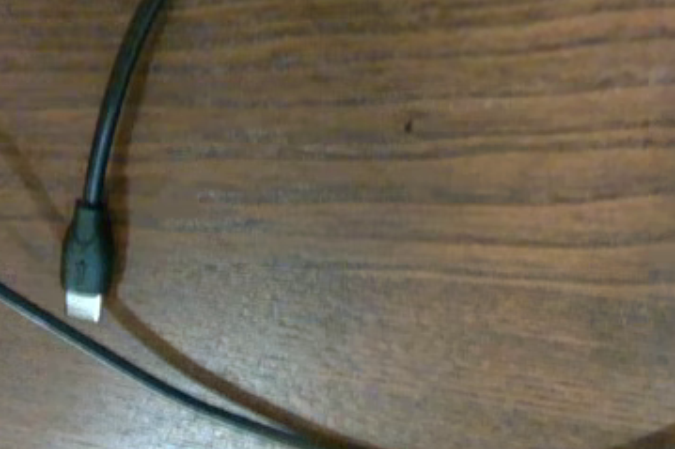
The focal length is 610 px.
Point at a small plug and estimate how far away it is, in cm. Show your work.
Pixel: (89, 247)
Opposite edges: (62, 260), (113, 260)
Size in the image = 113 - 62 = 51 px
Physical size ≈ 1.1 cm
Depth = focal length · physical size / size in the image = 610 · 1.1 / 51 = 13.2 cm
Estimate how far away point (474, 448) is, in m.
0.13
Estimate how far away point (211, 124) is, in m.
0.12
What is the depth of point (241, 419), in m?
0.14
